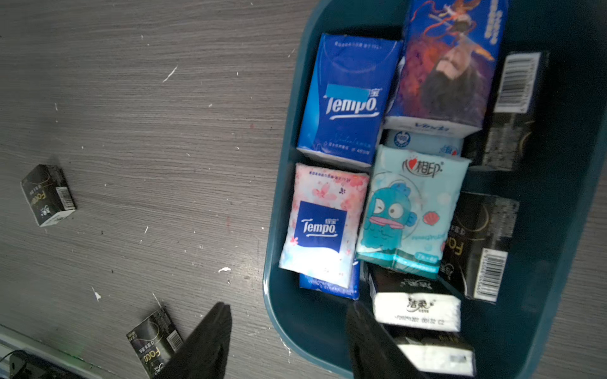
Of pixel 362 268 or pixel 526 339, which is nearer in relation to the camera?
pixel 526 339

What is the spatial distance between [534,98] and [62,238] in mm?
523

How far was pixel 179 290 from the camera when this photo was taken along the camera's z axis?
0.857 ft

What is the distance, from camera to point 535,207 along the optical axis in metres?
0.125

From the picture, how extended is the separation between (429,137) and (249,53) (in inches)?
7.15

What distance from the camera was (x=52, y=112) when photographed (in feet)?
0.969

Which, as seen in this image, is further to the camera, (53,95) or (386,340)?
(53,95)

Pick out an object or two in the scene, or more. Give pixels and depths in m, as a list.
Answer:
- box [311,321]: 0.176 m

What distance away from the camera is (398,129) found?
5.84 inches

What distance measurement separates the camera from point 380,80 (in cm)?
13.1

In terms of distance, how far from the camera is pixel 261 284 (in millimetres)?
232

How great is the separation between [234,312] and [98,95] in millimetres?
305

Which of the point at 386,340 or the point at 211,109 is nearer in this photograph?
the point at 386,340

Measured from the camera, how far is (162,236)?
0.858 ft

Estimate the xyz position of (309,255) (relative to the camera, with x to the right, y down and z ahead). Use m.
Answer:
(0.011, 0.042, 0.149)

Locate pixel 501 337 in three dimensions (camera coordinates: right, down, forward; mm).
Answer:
(129, 84, 131)

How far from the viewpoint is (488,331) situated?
0.138 m

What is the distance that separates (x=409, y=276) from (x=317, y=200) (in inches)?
3.16
